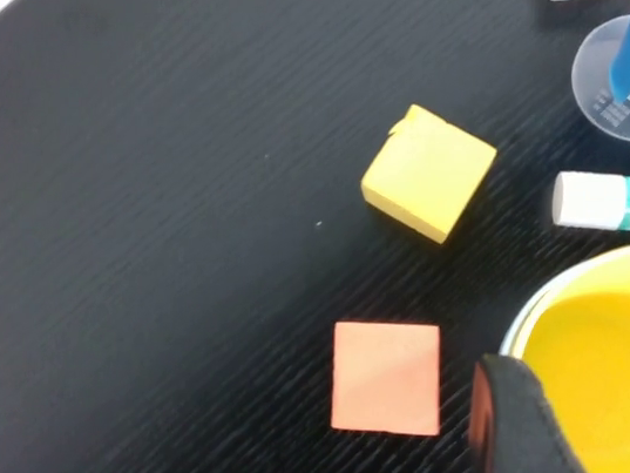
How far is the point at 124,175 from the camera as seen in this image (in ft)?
1.090

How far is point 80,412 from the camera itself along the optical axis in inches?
12.26

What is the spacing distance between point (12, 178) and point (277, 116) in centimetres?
12.8

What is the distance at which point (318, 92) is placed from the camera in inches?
12.92

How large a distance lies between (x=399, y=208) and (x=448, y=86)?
0.244 feet

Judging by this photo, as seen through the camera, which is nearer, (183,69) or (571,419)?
(571,419)

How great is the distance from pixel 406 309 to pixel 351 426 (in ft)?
0.221

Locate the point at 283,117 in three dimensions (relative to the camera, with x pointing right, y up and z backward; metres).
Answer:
(-0.015, 0.055, -0.328)

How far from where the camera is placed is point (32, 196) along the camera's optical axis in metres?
0.336

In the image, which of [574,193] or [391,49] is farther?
[391,49]

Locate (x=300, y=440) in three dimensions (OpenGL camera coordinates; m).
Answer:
(-0.006, -0.084, -0.296)

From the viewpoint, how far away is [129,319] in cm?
31.7

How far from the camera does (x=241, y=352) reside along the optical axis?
30.7 centimetres

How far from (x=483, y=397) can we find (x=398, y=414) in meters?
0.158

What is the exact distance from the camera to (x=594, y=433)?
10.74 inches

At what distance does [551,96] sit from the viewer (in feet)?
1.028

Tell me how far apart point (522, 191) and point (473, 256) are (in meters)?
0.035

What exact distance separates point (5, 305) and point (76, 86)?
0.108m

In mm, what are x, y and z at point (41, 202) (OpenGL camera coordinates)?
(-127, 16, -335)

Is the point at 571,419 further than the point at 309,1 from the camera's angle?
No

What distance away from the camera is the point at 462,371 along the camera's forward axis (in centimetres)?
29.3
